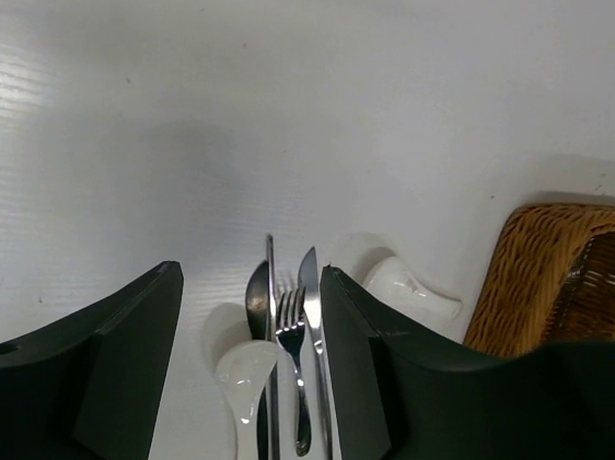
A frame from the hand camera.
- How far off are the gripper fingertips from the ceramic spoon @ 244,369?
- Approx. 15.2 centimeters
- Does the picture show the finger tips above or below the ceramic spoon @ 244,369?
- Above
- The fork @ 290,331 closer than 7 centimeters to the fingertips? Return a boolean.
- False
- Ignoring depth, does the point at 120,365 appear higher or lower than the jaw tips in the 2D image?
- Lower
